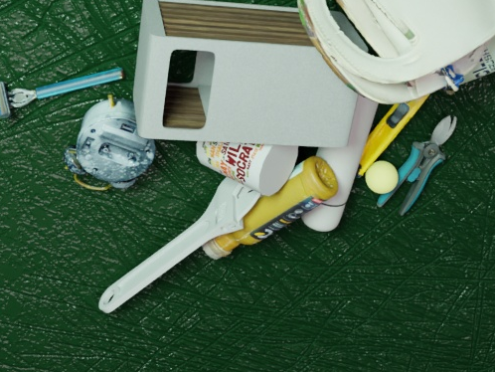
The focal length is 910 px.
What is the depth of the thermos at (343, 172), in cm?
109.1
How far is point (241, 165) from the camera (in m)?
1.010
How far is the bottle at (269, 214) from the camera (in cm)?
108.9
